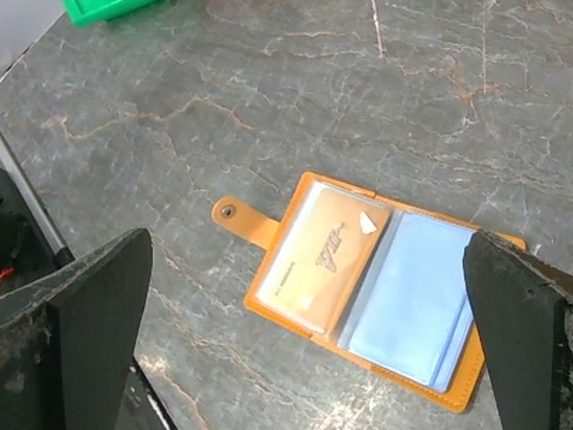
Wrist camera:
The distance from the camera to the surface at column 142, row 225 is 46.3 centimetres.
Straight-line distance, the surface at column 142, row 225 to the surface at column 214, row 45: 17.9 centimetres.
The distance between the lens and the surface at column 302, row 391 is 35.0 centimetres.
